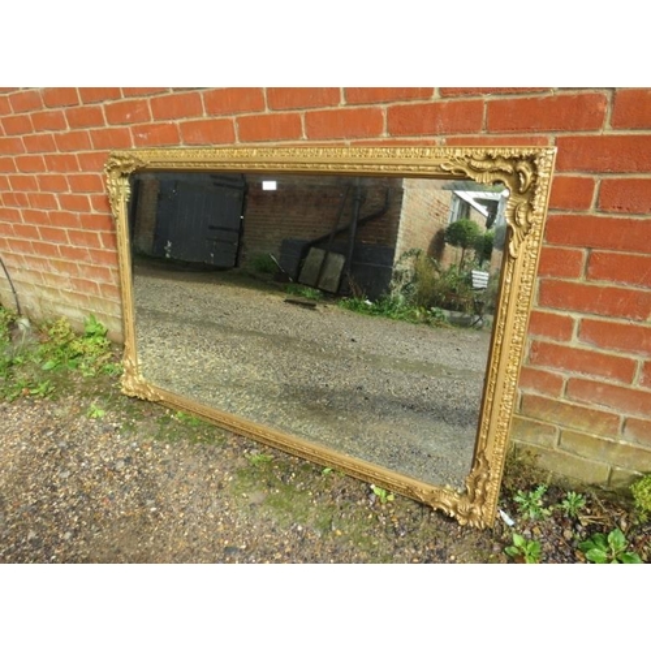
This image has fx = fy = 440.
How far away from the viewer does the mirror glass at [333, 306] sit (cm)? 95.5 centimetres
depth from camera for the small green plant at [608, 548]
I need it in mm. 836 millimetres
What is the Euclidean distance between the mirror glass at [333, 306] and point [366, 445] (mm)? 330 millimetres
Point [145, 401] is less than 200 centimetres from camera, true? yes
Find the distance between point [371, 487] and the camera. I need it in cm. 99.5 centimetres
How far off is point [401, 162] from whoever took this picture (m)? 0.813 metres
